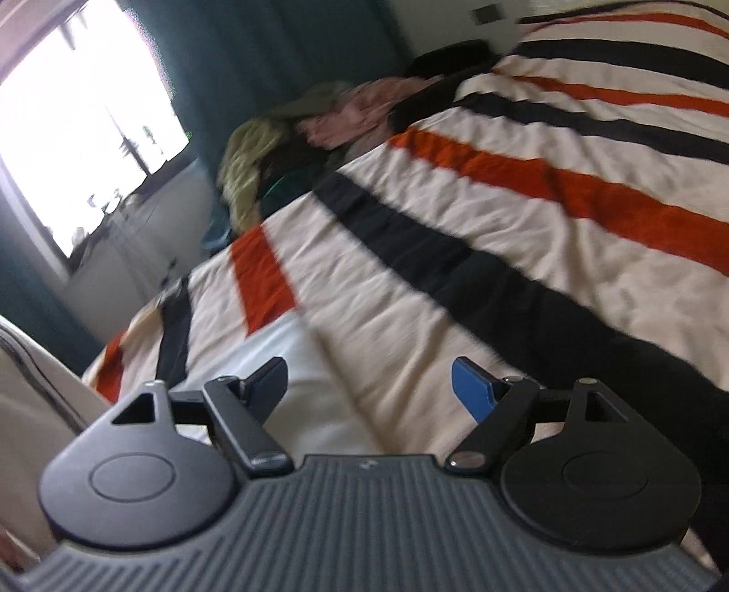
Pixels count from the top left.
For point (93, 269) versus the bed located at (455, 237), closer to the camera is the bed located at (455, 237).
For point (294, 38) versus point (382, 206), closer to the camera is point (382, 206).
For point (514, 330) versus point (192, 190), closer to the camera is point (514, 330).
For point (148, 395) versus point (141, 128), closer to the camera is point (148, 395).
